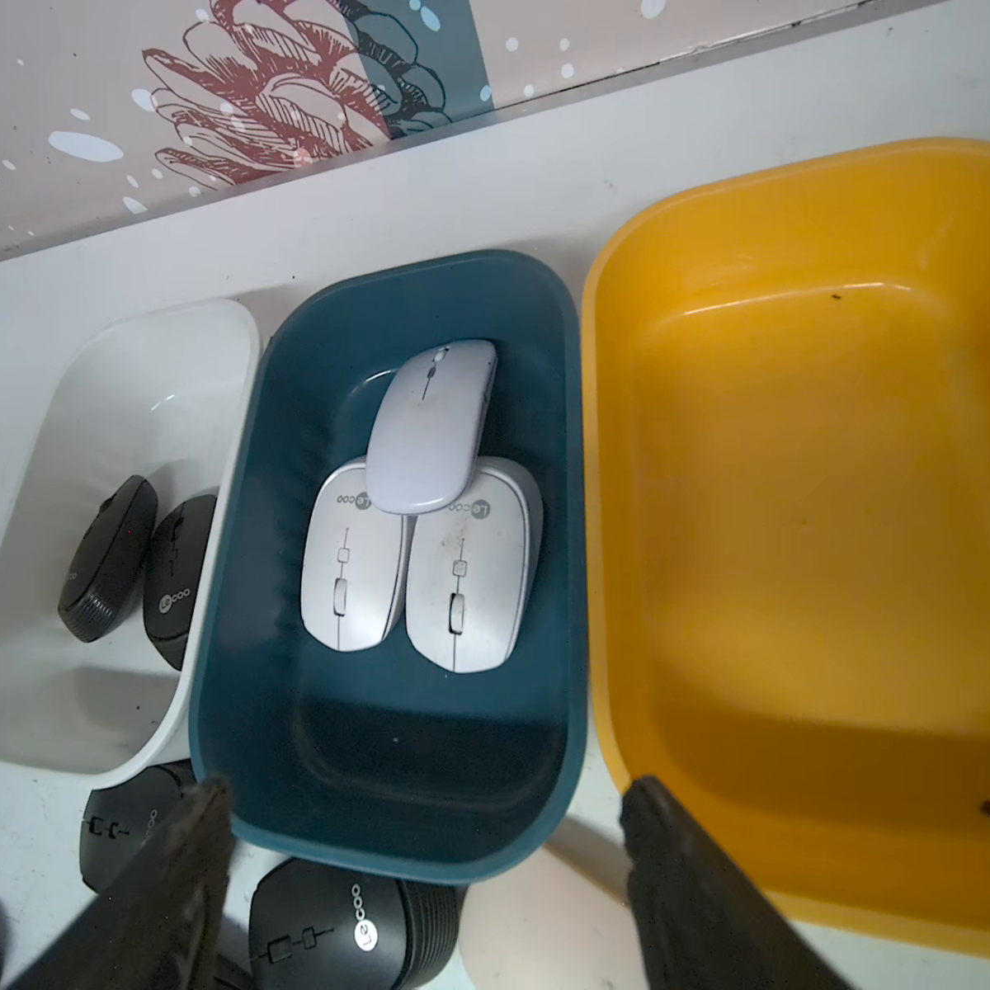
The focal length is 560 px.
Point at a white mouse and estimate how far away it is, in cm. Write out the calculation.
Pixel: (473, 548)
Edges: (410, 552), (533, 576)
Span in pixels = √((533 - 410)² + (576 - 552)²) = 125 px
True span ≈ 5.9 cm
Depth = focal length · true span / span in pixels = 560 · 5.9 / 125 = 26.4 cm
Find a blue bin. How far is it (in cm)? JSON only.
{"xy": [402, 768], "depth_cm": 25.8}
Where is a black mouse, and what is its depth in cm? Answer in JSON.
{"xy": [127, 809], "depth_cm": 27.5}
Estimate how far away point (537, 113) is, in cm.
38.2
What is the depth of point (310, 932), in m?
0.224
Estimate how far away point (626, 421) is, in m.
0.272
